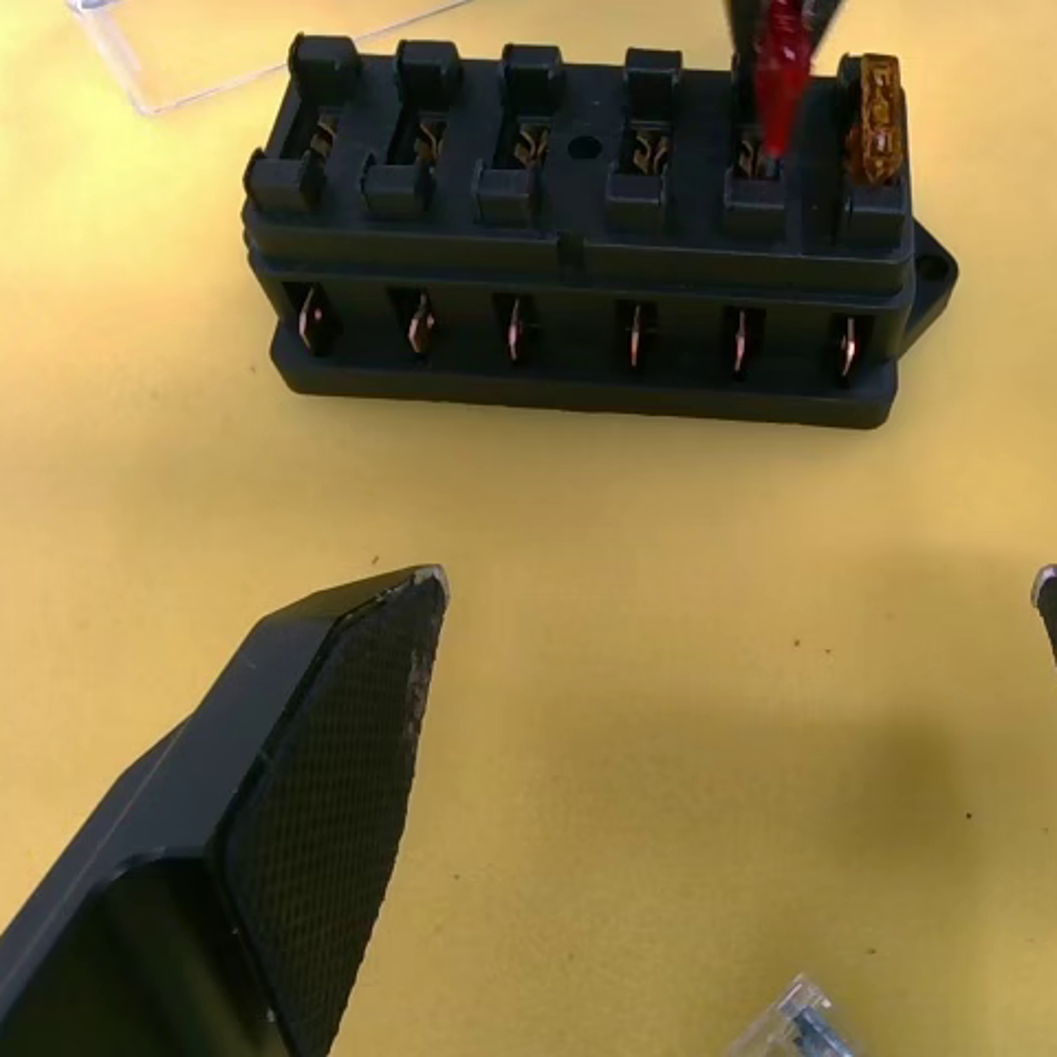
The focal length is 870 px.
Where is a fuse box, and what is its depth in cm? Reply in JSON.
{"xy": [595, 245], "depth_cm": 10.7}
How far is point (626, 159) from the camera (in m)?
0.113
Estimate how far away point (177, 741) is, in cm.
6.2
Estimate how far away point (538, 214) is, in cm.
10.9
